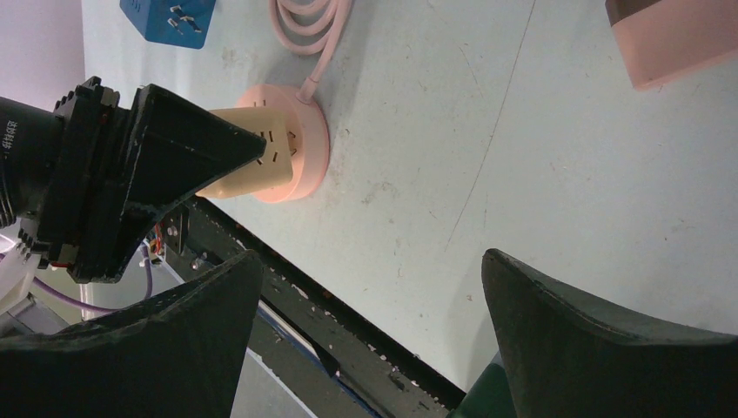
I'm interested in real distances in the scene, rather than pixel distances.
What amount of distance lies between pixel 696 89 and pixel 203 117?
0.25 meters

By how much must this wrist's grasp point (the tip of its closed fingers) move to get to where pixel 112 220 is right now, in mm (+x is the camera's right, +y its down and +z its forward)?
(-122, -13, 27)

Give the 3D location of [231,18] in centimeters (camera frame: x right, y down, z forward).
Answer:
(-13.6, -18.4, 36.0)

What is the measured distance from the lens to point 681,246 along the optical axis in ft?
0.60

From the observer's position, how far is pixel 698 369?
0.05 m

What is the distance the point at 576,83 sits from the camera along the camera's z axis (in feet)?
0.65

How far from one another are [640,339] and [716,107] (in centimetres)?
16.9

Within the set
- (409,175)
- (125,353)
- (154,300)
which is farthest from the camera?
(409,175)

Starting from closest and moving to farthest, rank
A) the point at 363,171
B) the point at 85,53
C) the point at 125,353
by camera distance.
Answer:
the point at 125,353 < the point at 363,171 < the point at 85,53

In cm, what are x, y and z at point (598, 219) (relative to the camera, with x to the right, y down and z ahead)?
(12.4, 0.5, 20.4)

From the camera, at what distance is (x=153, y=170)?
7.77 inches

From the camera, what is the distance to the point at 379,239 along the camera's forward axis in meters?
0.30

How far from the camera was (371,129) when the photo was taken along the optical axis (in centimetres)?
28.4

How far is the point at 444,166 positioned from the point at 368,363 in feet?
0.61

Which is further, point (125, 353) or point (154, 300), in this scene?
point (154, 300)

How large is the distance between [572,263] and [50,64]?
817 millimetres

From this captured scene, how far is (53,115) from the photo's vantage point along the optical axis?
0.609 ft

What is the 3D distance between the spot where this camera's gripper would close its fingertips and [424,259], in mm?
134

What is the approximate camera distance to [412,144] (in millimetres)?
265

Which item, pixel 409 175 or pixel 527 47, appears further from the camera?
pixel 409 175

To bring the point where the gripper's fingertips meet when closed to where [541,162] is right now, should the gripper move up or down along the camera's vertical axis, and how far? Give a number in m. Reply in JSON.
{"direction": "up", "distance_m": 0.045}

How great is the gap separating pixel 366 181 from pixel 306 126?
0.06 meters

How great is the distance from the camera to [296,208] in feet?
1.15

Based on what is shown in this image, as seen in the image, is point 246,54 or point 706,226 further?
point 246,54

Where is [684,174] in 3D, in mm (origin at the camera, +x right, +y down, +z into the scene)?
(150, -17, 178)

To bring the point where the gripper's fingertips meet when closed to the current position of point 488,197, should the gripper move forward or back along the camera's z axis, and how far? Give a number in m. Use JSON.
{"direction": "forward", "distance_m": 0.089}

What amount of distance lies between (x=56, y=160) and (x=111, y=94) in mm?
41
